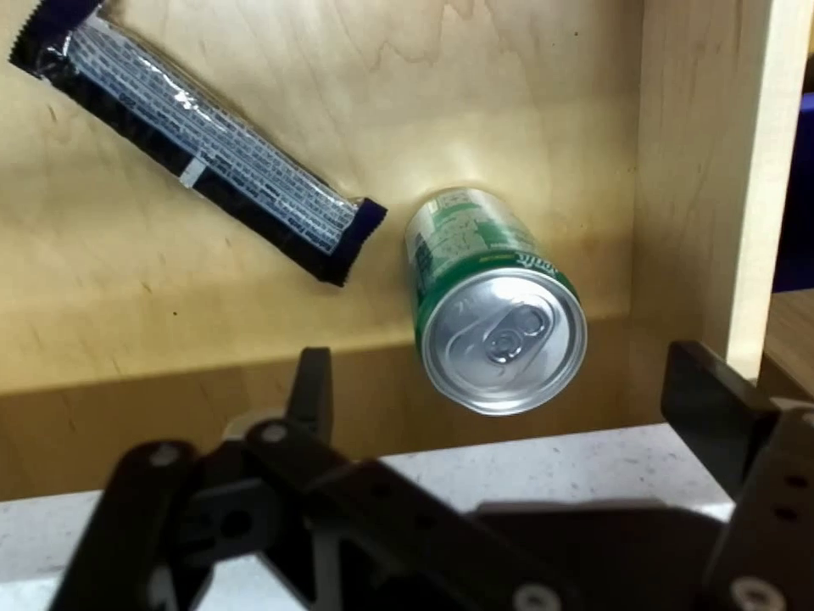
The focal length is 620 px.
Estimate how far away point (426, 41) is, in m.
0.26
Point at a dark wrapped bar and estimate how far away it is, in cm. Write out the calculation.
Pixel: (207, 151)
Endpoints: (171, 172), (219, 103)
Span in pixels = √((219 - 171)² + (172 - 103)²) = 84 px
Physical span ≈ 3.5 cm
Depth = focal length · physical span / span in pixels = 620 · 3.5 / 84 = 25.8 cm
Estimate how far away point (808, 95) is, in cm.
52.1
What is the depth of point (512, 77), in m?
0.27
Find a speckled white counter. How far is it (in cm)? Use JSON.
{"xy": [563, 468], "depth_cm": 17.6}
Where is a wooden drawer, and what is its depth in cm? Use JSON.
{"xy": [72, 289], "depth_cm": 30.1}
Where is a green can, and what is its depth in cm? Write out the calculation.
Pixel: (495, 298)
Endpoints: (415, 309), (576, 292)
Span in pixels = √((576 - 415)² + (309 - 292)²) = 162 px
Physical span ≈ 5.2 cm
Depth = focal length · physical span / span in pixels = 620 · 5.2 / 162 = 19.9 cm
